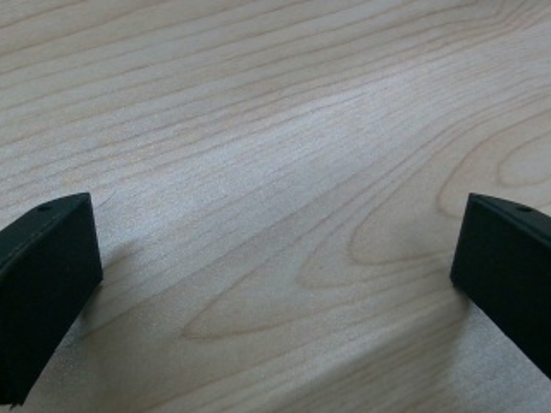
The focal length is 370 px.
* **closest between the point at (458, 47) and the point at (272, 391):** point at (272, 391)
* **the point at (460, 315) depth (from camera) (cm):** 10.0
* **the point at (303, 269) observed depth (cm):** 10.1
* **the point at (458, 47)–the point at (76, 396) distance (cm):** 16.3
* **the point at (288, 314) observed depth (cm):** 9.6
